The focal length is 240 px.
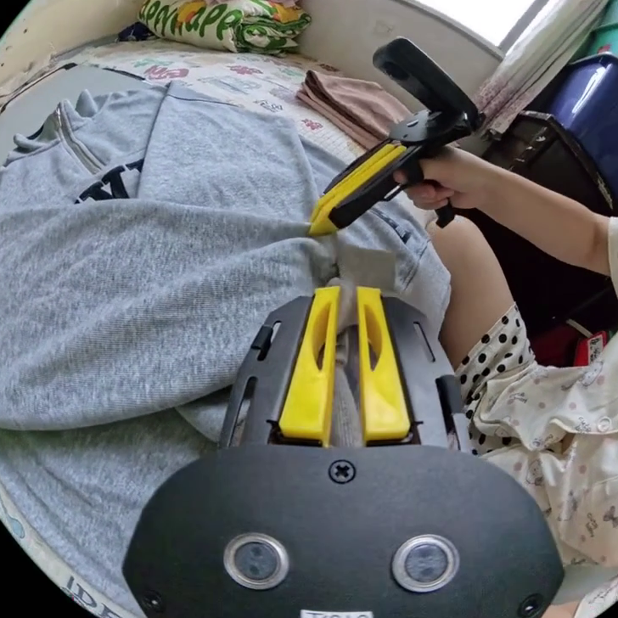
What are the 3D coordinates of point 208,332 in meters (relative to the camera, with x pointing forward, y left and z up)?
(0.253, 0.110, -0.027)

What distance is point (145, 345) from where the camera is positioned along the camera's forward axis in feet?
0.74

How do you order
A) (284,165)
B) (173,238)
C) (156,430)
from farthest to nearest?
(284,165)
(173,238)
(156,430)

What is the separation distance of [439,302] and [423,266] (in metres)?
0.09

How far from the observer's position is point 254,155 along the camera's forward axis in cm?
44.4

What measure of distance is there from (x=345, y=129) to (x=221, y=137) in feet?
1.64

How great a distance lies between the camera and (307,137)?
24.02 inches

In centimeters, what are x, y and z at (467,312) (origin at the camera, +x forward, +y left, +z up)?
(53.2, -40.9, -1.8)

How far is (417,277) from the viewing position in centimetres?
45.1

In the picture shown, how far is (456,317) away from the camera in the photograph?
0.55 m

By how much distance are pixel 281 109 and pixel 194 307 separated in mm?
803

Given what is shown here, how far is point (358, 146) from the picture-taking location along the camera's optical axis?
692 mm

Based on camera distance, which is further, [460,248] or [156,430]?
[460,248]

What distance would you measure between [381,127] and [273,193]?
1.949ft

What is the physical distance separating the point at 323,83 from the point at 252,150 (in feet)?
2.05

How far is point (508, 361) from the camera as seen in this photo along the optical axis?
0.45m

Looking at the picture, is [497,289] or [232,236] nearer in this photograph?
[232,236]

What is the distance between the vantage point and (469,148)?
1.25 m

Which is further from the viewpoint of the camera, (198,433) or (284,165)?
(284,165)

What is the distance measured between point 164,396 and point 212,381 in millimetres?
55

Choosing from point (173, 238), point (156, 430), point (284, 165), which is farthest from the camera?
point (284, 165)

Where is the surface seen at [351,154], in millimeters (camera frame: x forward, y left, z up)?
(642, -122, 482)

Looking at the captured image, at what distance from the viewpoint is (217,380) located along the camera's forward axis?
234 millimetres
